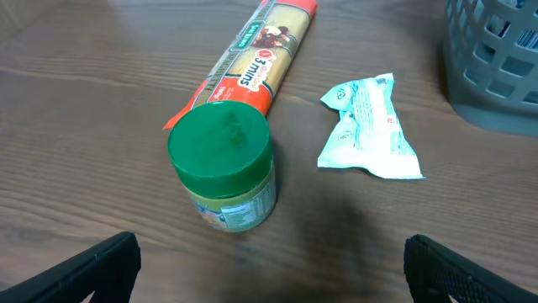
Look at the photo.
Is the fingertip distance to the light blue packet shorter than 40 centimetres? Answer yes or no. -> yes
How far must I translate sideways so my jaws align with the green-lidded jar, in cm? Positive means right. -> -2.7
if the hand moves 5 centimetres straight ahead, does it still fall short of the green-lidded jar
Answer yes or no. -> yes
